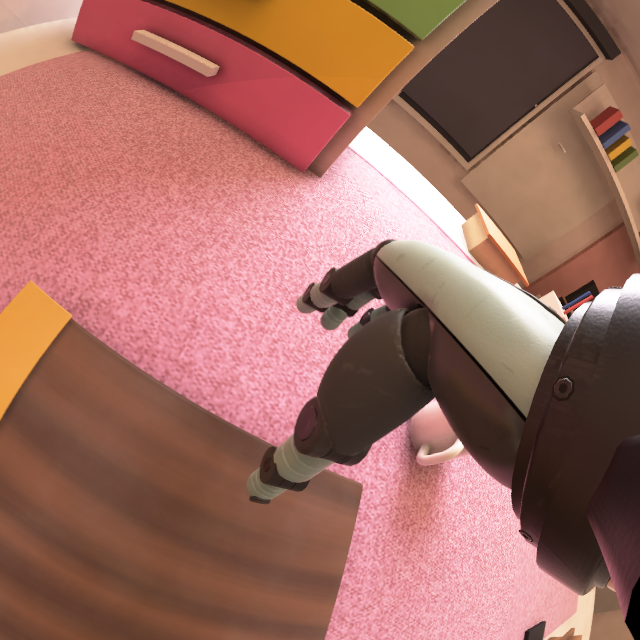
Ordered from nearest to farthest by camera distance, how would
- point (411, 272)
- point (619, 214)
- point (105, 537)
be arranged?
point (411, 272), point (105, 537), point (619, 214)

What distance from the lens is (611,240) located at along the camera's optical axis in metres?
1.948

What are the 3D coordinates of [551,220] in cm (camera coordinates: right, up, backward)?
(199.9, 85.9, -206.0)

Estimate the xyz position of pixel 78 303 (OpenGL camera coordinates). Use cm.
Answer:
(-19.2, 1.3, -19.4)

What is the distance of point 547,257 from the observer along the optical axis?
2.390 m

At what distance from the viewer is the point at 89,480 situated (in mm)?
125

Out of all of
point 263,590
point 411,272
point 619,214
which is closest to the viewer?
point 411,272

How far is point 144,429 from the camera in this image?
161mm

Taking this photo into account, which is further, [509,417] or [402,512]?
[402,512]

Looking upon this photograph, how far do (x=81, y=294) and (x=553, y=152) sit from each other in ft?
9.120

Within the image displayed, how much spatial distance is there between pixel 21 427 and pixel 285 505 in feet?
0.590

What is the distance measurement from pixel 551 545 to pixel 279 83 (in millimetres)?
524

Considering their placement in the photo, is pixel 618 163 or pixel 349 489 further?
pixel 618 163

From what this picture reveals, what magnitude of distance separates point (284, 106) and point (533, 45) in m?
2.276

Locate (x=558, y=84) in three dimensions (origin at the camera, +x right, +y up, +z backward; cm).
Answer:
(169.0, 166.8, -126.6)

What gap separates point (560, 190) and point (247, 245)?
273.5 cm

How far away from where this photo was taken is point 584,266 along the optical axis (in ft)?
7.375

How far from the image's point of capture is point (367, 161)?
699mm

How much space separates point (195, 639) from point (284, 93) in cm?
60.1

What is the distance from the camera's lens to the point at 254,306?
0.300 meters

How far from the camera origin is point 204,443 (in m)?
0.180

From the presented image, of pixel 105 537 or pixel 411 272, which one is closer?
pixel 411 272

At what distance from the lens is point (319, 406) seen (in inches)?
3.66
